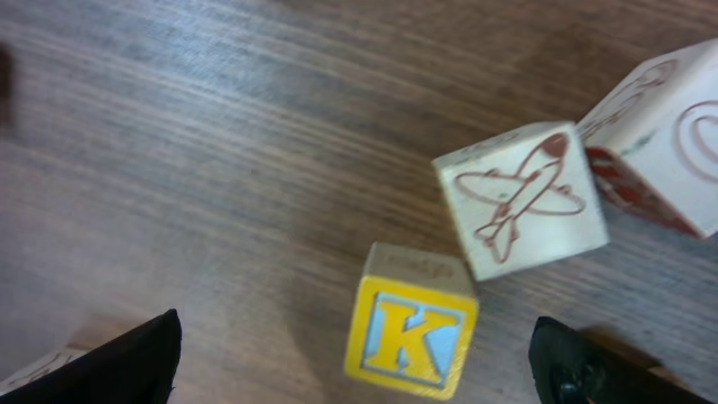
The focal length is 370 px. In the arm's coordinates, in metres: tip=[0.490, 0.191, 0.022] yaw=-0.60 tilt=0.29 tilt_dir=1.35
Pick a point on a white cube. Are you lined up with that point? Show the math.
White cube: at (649, 129)
Where the gripper would land: (354, 334)
Offset right in the picture ≈ 0.063 m
Offset up in the picture ≈ 0.053 m
Picture right, in the arm's axes = (cos(yaw), sin(yaw)) = (cos(-0.60), sin(-0.60)) = (0.825, -0.565)
Picture up, in the arm's axes = (-sin(yaw), cos(yaw)) = (0.565, 0.825)
Move = offset right × picture right + offset up × picture up = 0.063 × (0.825, -0.565) + 0.053 × (0.565, 0.825) = (0.082, 0.008) m
Target = tip + move = (0.490, 0.191) + (0.082, 0.008) = (0.572, 0.199) m
Length of the move = √(0.082² + 0.008²) = 0.082 m
Lined up (within 0.02 m)? 0.082 ≥ 0.02, so no
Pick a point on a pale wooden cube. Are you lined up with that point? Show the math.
Pale wooden cube: at (517, 183)
Where the gripper would land: (354, 334)
Offset right in the picture ≈ 0.038 m
Offset up in the picture ≈ 0.040 m
Picture right, in the arm's axes = (cos(yaw), sin(yaw)) = (cos(-0.60), sin(-0.60)) = (0.825, -0.565)
Picture up, in the arm's axes = (-sin(yaw), cos(yaw)) = (0.565, 0.825)
Move = offset right × picture right + offset up × picture up = 0.038 × (0.825, -0.565) + 0.040 × (0.565, 0.825) = (0.054, 0.012) m
Target = tip + move = (0.490, 0.191) + (0.054, 0.012) = (0.544, 0.203) m
Length of the move = √(0.054² + 0.012²) = 0.055 m
Lined up (within 0.02 m)? 0.055 ≥ 0.02, so no
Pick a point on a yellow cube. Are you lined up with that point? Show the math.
Yellow cube: at (417, 302)
Where the gripper would land: (354, 334)
Offset right in the picture ≈ 0.016 m
Offset up in the picture ≈ 0.010 m
Picture right, in the arm's axes = (cos(yaw), sin(yaw)) = (cos(-0.60), sin(-0.60)) = (0.825, -0.565)
Picture up, in the arm's axes = (-sin(yaw), cos(yaw)) = (0.565, 0.825)
Move = offset right × picture right + offset up × picture up = 0.016 × (0.825, -0.565) + 0.010 × (0.565, 0.825) = (0.019, -0.001) m
Target = tip + move = (0.490, 0.191) + (0.019, -0.001) = (0.509, 0.190) m
Length of the move = √(0.019² + (-0.001)²) = 0.019 m
Lined up (within 0.02 m)? 0.019 < 0.02, so yes
